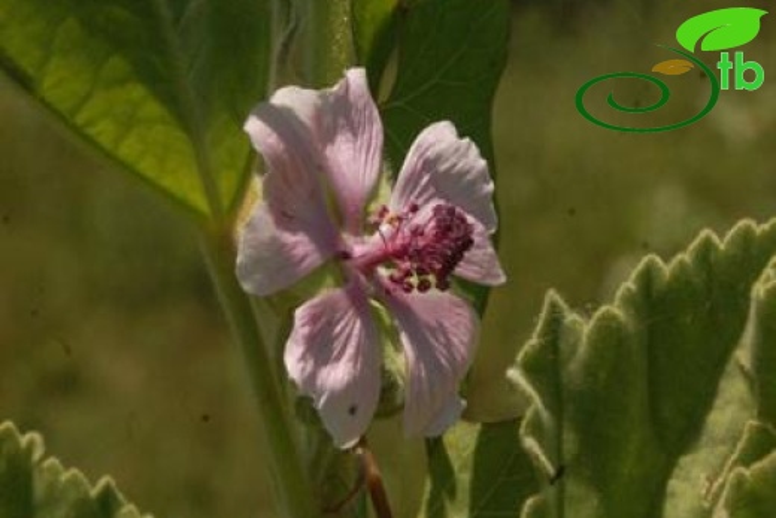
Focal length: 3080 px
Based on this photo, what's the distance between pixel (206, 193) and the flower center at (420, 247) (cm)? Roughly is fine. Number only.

2

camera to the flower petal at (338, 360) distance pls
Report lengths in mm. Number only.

315

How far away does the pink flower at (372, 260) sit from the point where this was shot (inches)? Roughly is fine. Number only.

13

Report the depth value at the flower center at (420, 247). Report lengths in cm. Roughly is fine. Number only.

32

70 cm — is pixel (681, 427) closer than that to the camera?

yes

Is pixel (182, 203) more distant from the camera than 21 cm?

yes

